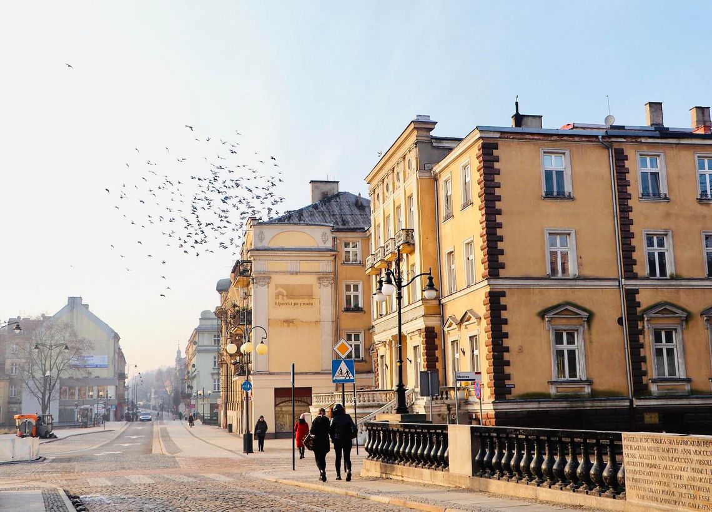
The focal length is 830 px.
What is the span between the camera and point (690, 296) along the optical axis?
33812mm

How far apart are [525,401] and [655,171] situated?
11.4 meters

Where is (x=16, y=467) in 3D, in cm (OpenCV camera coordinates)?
(-1306, 813, 3180)

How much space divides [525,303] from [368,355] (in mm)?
24320

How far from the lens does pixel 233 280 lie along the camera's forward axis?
248ft

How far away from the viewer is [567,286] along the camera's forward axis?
108 feet

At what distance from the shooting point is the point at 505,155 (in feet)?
109

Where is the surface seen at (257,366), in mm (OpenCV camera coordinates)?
(-6478, 7213, 54094)

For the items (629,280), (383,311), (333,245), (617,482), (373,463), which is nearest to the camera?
(617,482)

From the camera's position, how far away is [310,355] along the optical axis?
5534 cm

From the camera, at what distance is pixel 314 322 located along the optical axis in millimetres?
55531

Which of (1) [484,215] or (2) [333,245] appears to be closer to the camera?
(1) [484,215]

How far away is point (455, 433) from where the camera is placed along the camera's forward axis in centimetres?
1608

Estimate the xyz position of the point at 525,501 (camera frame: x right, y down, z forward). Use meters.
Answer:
(2.70, 3.90, 13.16)

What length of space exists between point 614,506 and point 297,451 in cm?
2730

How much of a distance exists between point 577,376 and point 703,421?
5.41m

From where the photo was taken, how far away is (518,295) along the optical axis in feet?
106

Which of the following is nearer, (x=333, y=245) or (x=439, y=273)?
(x=439, y=273)

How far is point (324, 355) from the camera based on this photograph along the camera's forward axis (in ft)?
182

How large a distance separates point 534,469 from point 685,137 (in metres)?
25.5

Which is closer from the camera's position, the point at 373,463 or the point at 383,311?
the point at 373,463

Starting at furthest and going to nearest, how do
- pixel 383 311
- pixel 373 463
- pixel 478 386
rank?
pixel 383 311 → pixel 478 386 → pixel 373 463

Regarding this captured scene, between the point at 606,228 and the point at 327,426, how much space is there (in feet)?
61.2
